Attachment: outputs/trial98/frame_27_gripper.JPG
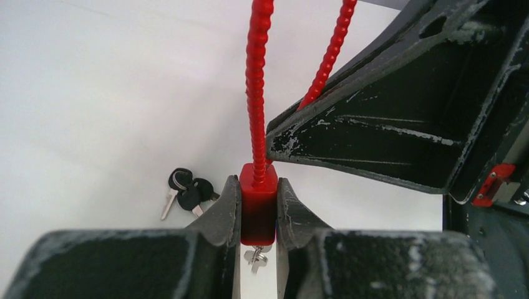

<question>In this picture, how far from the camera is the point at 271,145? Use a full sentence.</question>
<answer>Relative to the camera, the point at 271,145 sits at a depth of 12.3 cm.</answer>
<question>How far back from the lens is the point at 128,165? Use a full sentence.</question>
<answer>Relative to the camera, the point at 128,165 sits at a depth of 28.5 cm.</answer>
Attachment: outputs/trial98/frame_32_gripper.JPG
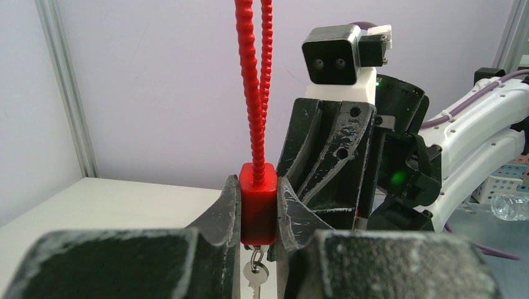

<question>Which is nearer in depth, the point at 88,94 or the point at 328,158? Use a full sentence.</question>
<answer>In the depth comparison of the point at 88,94 and the point at 328,158, the closer one is the point at 328,158.</answer>
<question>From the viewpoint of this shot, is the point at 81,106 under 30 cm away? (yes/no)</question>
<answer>no</answer>
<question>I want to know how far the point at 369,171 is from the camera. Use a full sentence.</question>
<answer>From the look of it, the point at 369,171 is 20.1 cm from the camera.</answer>
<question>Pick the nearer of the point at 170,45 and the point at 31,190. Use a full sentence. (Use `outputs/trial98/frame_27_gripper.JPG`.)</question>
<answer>In the comparison between the point at 170,45 and the point at 31,190, the closer to the camera is the point at 31,190.</answer>
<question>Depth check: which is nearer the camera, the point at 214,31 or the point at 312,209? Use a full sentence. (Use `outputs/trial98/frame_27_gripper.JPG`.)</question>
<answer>Looking at the point at 214,31 and the point at 312,209, what sits nearer the lens is the point at 312,209.</answer>
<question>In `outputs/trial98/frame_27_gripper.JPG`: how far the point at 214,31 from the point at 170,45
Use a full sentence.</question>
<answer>In the real scene, the point at 214,31 and the point at 170,45 are separated by 7.4 cm, point to point.</answer>
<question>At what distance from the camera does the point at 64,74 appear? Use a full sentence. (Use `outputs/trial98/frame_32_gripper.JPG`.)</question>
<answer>From the look of it, the point at 64,74 is 67.8 cm from the camera.</answer>
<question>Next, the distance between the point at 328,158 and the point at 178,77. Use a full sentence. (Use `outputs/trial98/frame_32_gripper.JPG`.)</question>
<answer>The real-world distance between the point at 328,158 and the point at 178,77 is approximately 58.4 cm.</answer>
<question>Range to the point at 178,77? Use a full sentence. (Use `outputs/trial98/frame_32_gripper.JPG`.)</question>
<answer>The z-distance from the camera to the point at 178,77 is 66.8 cm.</answer>
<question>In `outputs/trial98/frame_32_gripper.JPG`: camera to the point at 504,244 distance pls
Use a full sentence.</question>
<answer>Relative to the camera, the point at 504,244 sits at a depth of 53.3 cm.</answer>
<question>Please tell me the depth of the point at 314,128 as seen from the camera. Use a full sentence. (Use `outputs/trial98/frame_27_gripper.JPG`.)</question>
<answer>Looking through the camera, the point at 314,128 is about 11.8 cm away.</answer>
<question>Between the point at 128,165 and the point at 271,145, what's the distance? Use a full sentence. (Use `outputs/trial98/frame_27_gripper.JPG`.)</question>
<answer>The 3D distance between the point at 128,165 and the point at 271,145 comes to 22.1 cm.</answer>
